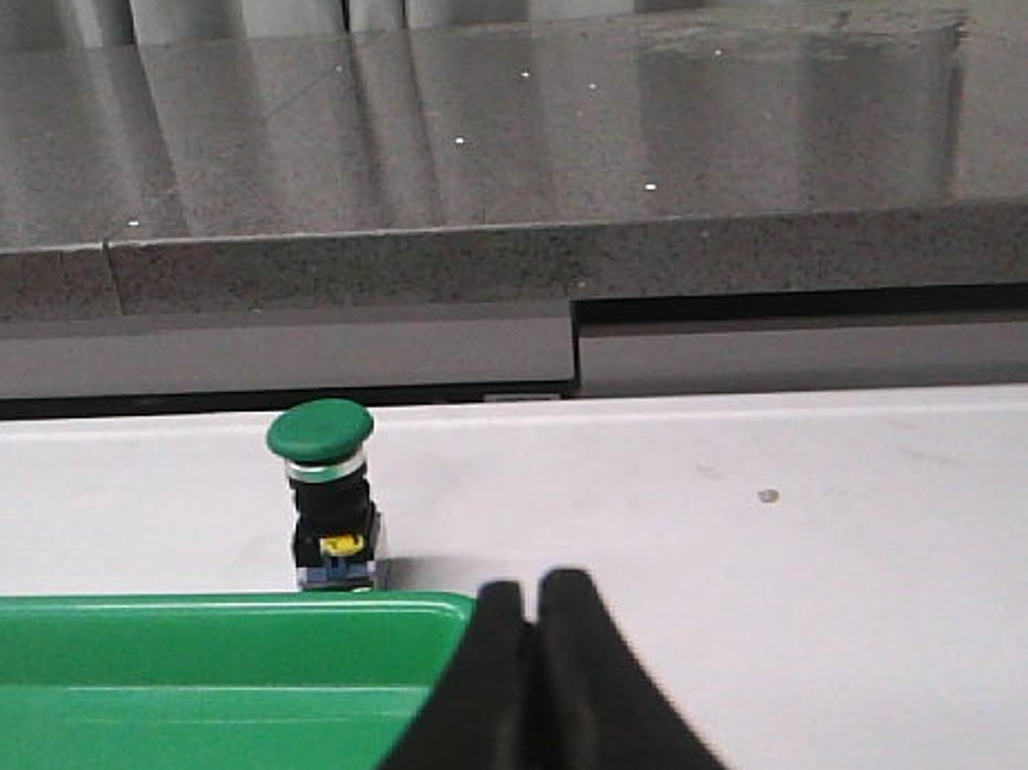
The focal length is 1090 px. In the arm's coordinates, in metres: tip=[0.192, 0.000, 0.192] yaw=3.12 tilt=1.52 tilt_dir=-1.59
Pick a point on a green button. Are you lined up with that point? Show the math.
Green button: at (321, 430)
Spot straight below the gripper: below the picture
Gap right in the picture ≈ -0.083 m
Gap up in the picture ≈ 0.252 m
Picture right, in the arm's axes = (cos(yaw), sin(yaw)) = (cos(3.12), sin(3.12)) = (-1.000, 0.022)
Picture up, in the arm's axes = (-sin(yaw), cos(yaw)) = (-0.022, -1.000)
Move = gap right * picture right + gap up * picture up = -0.083 * (-1.000, 0.022) + 0.252 * (-0.022, -1.000) = (0.077, -0.254) m
Goal = tip + move = (0.192, 0.000) + (0.077, -0.254) = (0.269, -0.254) m
Length of the move = sqrt(0.077^2 + (-0.254)^2) = 0.265 m
Lined up (within 0.02 m)? 0.265 >= 0.02, so no
